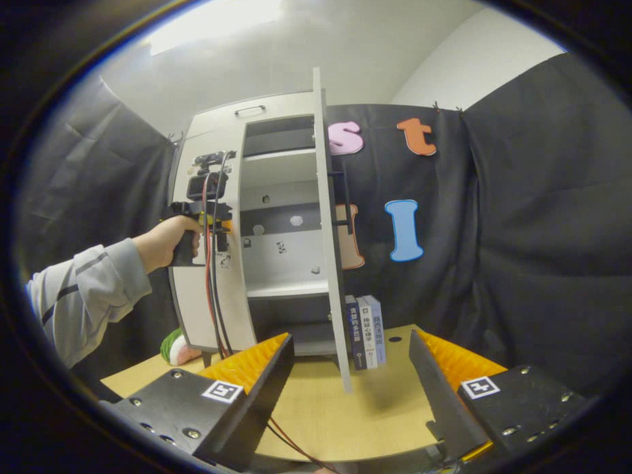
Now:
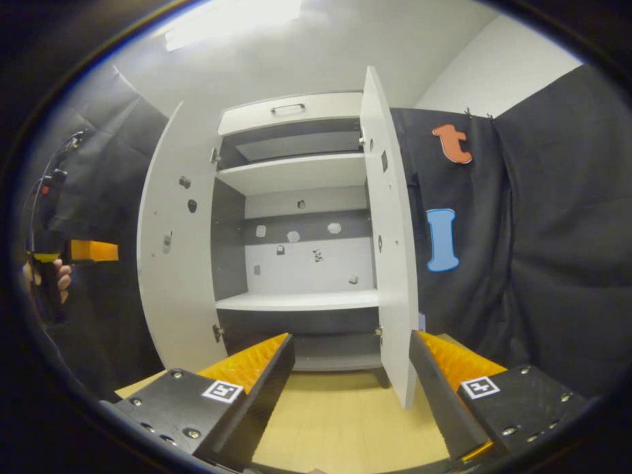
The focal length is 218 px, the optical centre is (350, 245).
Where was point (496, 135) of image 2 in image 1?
[464, 127]
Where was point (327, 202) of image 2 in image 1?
[290, 196]
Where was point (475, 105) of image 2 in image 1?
[445, 99]
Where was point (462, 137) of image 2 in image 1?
[427, 130]
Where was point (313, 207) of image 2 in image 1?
[277, 201]
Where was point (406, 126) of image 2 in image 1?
[371, 121]
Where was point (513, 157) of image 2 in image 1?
[479, 148]
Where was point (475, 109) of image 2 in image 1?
[445, 102]
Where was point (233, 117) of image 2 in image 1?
[201, 120]
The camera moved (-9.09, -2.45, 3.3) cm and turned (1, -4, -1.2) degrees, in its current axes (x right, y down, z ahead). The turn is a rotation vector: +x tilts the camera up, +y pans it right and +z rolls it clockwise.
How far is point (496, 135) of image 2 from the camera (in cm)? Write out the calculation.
Match in image 1: (464, 127)
Lens distortion: too large to triangulate
Estimated depth ≈ 82.5 cm
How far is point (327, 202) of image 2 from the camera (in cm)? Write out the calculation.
Match in image 1: (290, 196)
Lens distortion: too large to triangulate
Estimated depth ≈ 81.9 cm
